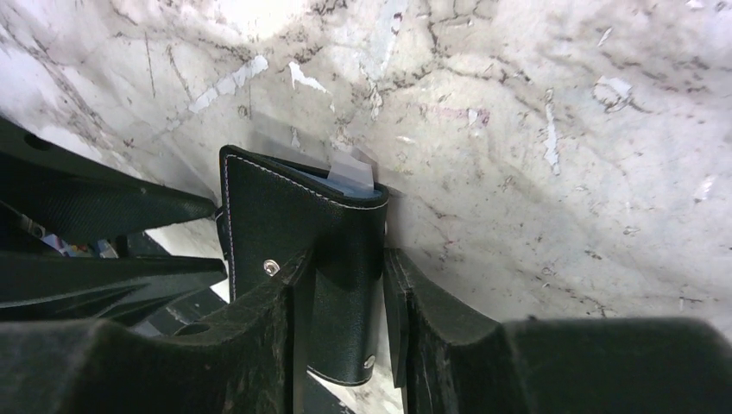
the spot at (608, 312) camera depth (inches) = 4
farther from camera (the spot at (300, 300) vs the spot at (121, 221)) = spot at (121, 221)
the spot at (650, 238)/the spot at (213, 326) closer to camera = spot at (213, 326)
